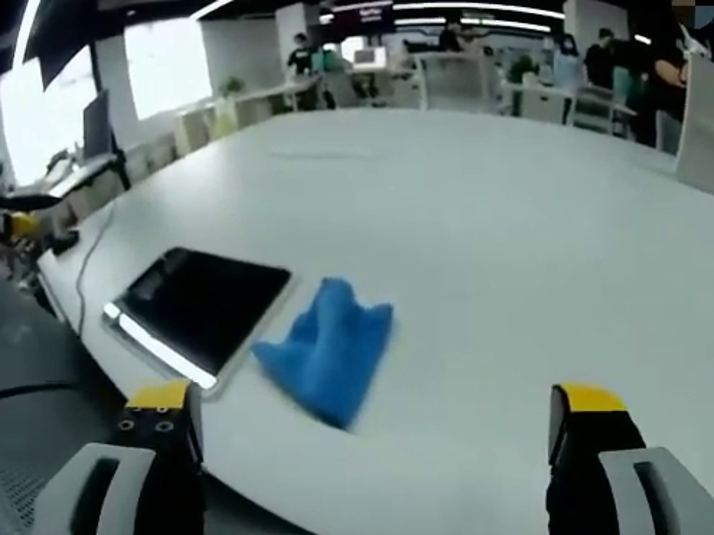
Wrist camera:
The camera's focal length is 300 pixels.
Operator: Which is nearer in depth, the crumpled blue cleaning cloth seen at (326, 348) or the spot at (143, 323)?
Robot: The crumpled blue cleaning cloth seen at (326, 348), by the look of it.
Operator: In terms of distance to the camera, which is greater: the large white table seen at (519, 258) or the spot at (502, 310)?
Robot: My answer is the large white table seen at (519, 258).
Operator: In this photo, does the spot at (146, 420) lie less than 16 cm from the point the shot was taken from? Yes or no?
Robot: yes
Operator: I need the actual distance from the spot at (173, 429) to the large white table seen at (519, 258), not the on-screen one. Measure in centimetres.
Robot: I'd say 33.2 cm.
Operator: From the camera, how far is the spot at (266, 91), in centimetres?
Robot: The camera is 369.4 cm from the spot at (266, 91).
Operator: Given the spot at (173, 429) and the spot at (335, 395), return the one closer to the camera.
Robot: The spot at (173, 429), I think.
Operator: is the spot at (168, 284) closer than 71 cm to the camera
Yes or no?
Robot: yes
